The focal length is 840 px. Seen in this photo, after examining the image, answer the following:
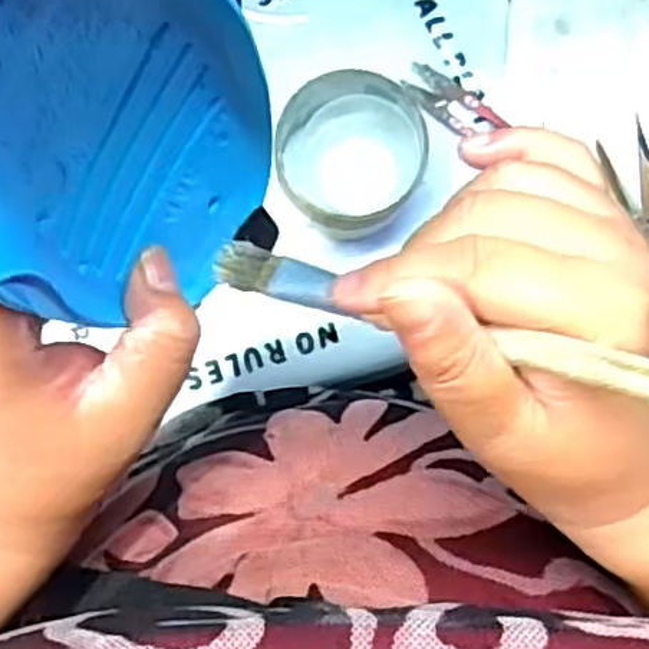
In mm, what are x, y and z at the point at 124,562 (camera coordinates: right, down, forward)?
(-77, 91, 324)

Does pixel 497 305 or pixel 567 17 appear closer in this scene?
pixel 497 305

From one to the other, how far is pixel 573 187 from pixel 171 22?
126 millimetres

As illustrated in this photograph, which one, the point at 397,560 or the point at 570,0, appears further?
the point at 570,0

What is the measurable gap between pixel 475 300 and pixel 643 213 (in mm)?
328

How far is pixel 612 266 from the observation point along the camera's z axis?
22.5 cm

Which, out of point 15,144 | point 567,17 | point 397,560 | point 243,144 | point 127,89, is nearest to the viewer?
point 15,144

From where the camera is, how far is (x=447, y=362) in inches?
8.49

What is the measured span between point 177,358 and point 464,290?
88 mm

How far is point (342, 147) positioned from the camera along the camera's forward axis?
49.1 centimetres

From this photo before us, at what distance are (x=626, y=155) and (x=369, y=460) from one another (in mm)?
280

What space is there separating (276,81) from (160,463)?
241 mm

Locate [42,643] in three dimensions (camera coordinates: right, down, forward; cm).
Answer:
(-7.1, 8.0, 21.3)

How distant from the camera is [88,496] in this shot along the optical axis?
260 mm

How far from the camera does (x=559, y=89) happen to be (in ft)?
1.658

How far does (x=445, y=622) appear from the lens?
0.736ft

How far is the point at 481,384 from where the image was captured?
22.0cm

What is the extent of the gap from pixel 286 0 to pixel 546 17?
0.156m

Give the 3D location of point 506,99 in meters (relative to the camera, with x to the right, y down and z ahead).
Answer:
(0.109, -0.135, 0.506)

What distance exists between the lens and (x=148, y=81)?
0.695 feet

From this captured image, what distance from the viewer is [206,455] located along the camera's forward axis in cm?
35.8

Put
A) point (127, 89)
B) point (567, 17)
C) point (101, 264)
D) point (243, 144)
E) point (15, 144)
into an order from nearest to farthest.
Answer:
point (15, 144) < point (127, 89) < point (101, 264) < point (243, 144) < point (567, 17)

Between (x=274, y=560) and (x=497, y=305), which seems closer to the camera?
(x=497, y=305)
